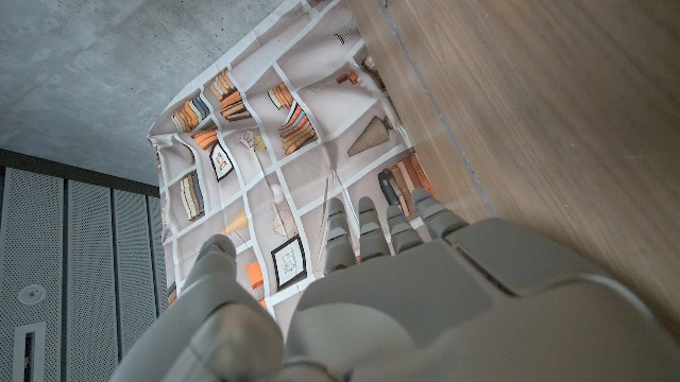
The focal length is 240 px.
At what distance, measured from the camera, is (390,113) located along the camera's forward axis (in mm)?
616

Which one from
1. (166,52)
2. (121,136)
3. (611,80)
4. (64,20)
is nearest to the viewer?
(611,80)

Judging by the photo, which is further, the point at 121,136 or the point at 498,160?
the point at 121,136

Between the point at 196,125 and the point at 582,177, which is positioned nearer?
the point at 582,177

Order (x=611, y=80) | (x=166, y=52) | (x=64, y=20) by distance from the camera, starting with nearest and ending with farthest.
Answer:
1. (x=611, y=80)
2. (x=64, y=20)
3. (x=166, y=52)

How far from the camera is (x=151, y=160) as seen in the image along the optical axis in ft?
4.597

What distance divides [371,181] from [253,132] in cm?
42.1

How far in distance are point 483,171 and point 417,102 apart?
19.4 centimetres

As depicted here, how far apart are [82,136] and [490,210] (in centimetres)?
161.3

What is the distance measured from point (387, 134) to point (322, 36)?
0.403 m

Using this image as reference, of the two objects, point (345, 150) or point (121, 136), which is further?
point (121, 136)

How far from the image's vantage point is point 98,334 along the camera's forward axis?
108.2 centimetres

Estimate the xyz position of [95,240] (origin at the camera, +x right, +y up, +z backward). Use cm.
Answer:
(-122.6, -20.2, -121.2)

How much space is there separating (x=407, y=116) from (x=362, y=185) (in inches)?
7.32

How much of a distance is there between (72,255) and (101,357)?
451mm

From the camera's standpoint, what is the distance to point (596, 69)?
4.17 inches

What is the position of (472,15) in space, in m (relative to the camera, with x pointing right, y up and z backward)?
(0.101, 0.123, -0.174)

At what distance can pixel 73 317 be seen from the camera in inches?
40.69

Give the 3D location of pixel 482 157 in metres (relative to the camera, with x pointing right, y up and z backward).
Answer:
(0.155, 0.038, -0.247)

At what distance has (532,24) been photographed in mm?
128

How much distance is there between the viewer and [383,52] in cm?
49.8

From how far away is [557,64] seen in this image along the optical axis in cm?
12.4

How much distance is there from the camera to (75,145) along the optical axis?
113.2 cm
